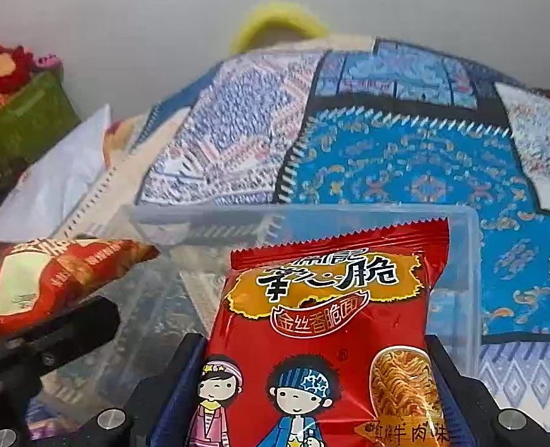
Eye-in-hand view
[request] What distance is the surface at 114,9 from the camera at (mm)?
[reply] It's roughly 1228 millimeters from the lens.
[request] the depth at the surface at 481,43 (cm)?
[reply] Its depth is about 106.0 centimeters.
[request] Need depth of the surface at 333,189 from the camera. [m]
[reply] Somewhere near 0.329 meters.
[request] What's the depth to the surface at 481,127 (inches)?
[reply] I'd estimate 14.3 inches.
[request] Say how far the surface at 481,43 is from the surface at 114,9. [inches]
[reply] About 51.4 inches apart.
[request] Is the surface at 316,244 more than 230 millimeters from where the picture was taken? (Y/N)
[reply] N
